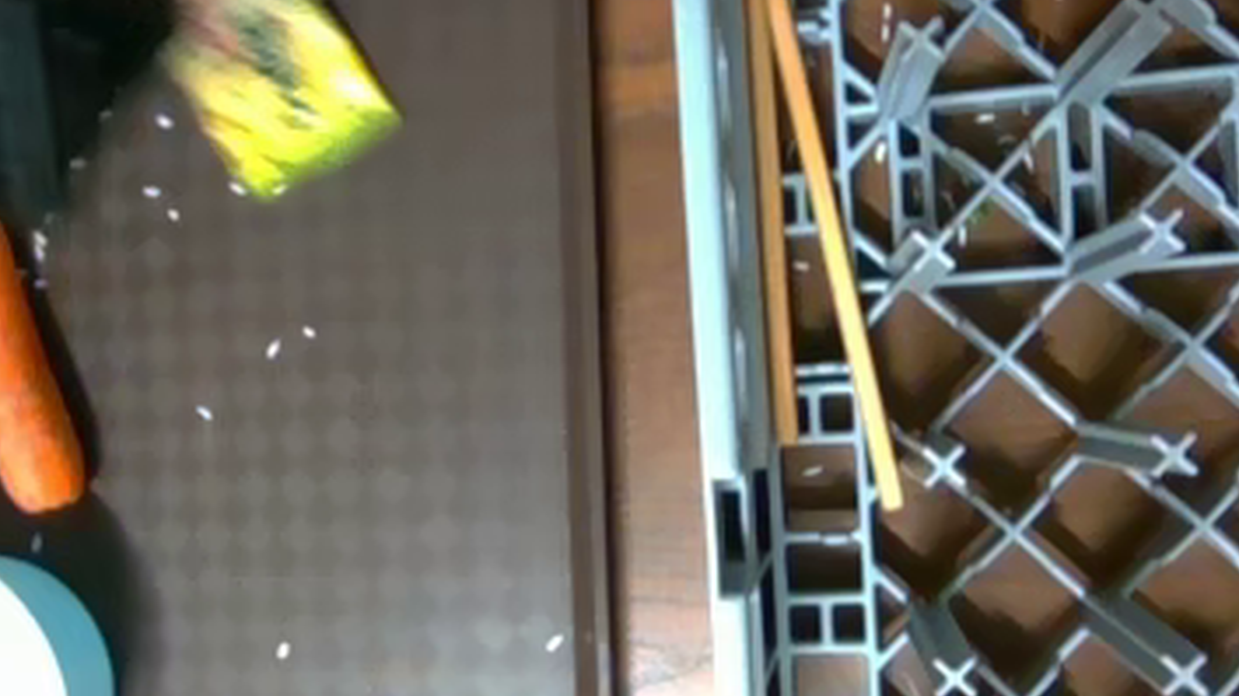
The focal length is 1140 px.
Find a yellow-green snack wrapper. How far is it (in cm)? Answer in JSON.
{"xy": [267, 64], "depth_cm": 39.5}
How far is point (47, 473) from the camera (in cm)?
41.1
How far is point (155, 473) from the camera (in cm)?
42.5
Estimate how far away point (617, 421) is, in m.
0.388
